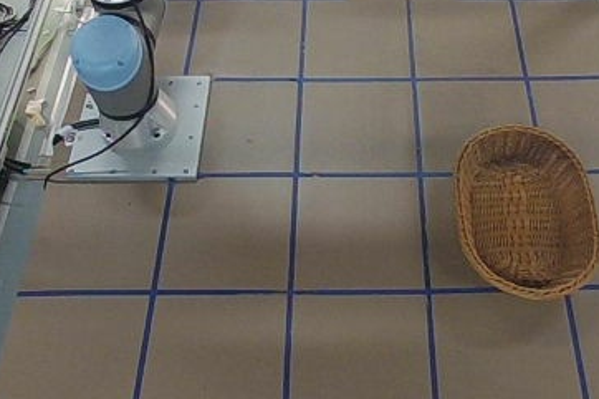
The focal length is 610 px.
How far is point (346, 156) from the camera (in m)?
1.205
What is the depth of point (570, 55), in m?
1.332
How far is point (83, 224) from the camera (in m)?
1.130
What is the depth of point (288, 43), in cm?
135.2
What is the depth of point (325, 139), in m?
1.228
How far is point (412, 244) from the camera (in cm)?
110.9
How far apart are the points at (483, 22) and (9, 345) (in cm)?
115.0
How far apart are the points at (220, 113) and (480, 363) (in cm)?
71.2
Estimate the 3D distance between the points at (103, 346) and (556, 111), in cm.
97.2
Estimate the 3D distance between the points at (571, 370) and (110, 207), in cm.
87.4
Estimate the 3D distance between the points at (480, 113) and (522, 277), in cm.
37.4
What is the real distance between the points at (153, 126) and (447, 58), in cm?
63.7
